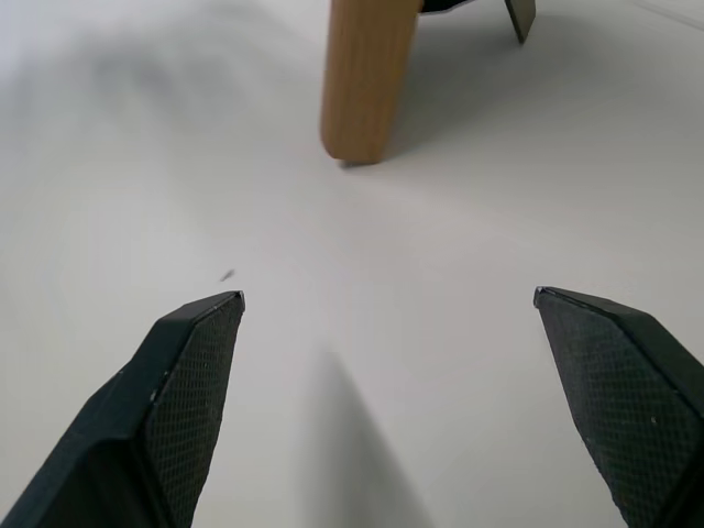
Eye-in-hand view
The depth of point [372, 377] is 14 cm.
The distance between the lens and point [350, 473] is 12 cm.
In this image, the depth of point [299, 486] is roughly 12 cm.
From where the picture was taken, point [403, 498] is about 12 cm away.
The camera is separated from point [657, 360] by 6 cm.
